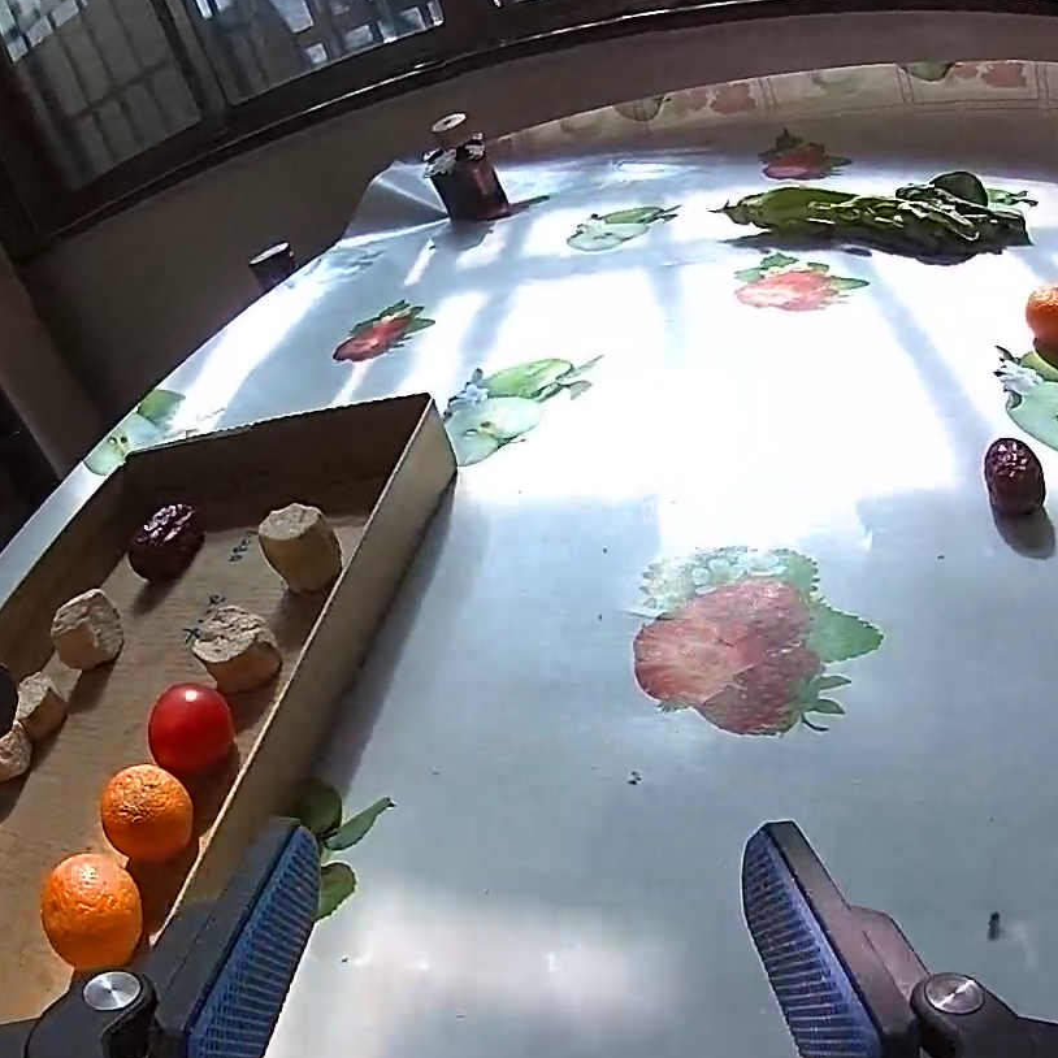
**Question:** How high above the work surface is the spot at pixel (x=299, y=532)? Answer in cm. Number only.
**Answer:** 3.1

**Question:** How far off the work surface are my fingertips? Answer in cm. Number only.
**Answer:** 6.6

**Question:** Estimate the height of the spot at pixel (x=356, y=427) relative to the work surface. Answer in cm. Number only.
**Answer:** 2.9

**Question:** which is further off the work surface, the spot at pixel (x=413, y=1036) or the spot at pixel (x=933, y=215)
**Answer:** spot at pixel (x=933, y=215)

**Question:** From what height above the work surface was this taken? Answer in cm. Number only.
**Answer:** 17.8

